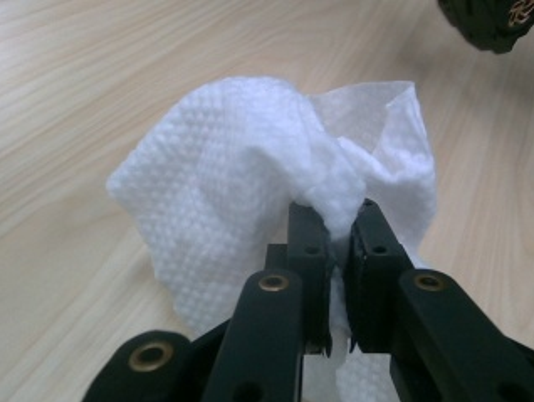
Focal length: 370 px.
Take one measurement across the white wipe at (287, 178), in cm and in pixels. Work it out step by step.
True size ≈ 8.4 cm
Opposite edges: (141, 231), (424, 130)
Size in pixels = √((424 − 141)² + (231 − 130)²) = 300 px
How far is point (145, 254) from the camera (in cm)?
13.8
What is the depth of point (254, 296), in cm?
6.4
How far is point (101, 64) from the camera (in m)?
0.182
